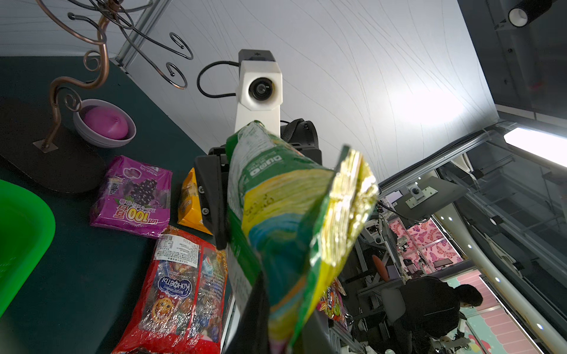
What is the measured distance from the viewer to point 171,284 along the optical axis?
405mm

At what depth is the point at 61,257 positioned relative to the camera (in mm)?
334

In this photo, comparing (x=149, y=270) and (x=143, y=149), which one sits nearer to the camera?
(x=149, y=270)

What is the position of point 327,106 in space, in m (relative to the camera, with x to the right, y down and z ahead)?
(0.174, -0.234, 0.747)

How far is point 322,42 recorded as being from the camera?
65.9 centimetres

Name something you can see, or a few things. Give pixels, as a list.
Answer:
- green-and-yellow candy bag (291,214)

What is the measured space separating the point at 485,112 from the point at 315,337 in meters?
1.036

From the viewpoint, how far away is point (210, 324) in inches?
16.82

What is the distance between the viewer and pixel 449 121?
749mm

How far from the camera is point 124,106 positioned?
23.69 inches

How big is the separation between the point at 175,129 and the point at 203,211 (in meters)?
0.668

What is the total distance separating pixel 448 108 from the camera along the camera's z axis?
73.0 centimetres

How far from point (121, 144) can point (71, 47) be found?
12.72 inches

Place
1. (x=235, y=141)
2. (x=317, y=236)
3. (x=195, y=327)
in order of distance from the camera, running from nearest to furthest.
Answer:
(x=317, y=236) < (x=235, y=141) < (x=195, y=327)

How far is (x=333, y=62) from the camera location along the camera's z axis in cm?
68.3

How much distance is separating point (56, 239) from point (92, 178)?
0.414ft

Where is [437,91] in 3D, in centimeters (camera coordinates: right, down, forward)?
(55.8, -27.1, 70.6)

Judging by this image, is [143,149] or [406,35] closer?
[143,149]
